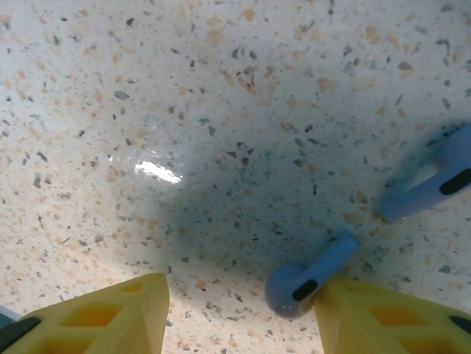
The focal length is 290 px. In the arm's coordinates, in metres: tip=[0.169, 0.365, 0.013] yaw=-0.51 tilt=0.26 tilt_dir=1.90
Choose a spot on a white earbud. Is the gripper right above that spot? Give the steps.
White earbud: pixel (452, 180)
Going straight down, the gripper lands at: (242, 280)
Gap right in the image ≈ 0.049 m
Gap up in the image ≈ 0.041 m
Image right, in the arm's axes = (cos(yaw), sin(yaw)) = (cos(-0.51), sin(-0.51)) = (0.873, -0.488)
Image up, in the arm's axes = (-sin(yaw), cos(yaw)) = (0.488, 0.873)
Move = gap right × image right + gap up × image up = 0.049 × (0.873, -0.488) + 0.041 × (0.488, 0.873) = (0.063, 0.012) m
Goal = tip + move = (0.169, 0.365) + (0.063, 0.012) = (0.232, 0.377) m
Distance to move = √(0.063² + 0.012²) = 0.064 m
Lined up (within 0.02 m)? 0.064 ≥ 0.02, so no
